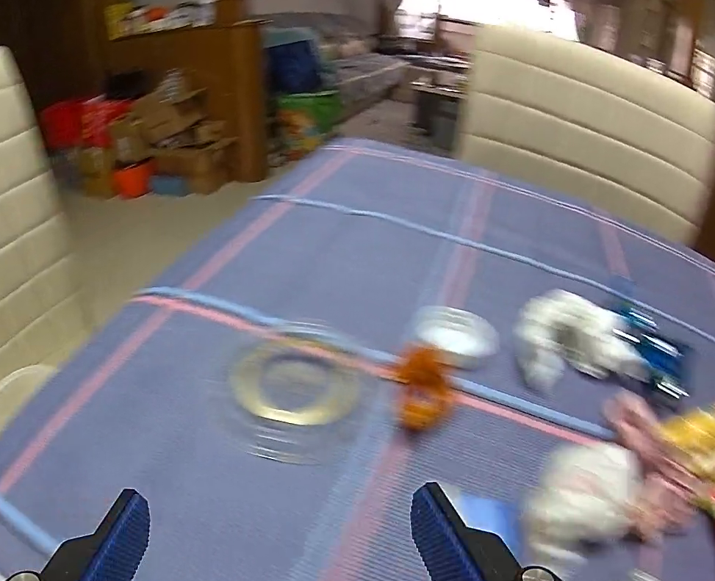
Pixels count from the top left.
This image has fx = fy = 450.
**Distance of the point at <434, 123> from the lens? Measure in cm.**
308.8 cm

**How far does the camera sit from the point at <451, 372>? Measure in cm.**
24.5 cm

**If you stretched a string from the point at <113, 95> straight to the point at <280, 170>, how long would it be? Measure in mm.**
1005 mm

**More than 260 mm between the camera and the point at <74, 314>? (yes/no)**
Yes

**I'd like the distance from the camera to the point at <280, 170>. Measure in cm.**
241.9 cm

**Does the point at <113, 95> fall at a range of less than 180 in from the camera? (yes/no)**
Yes

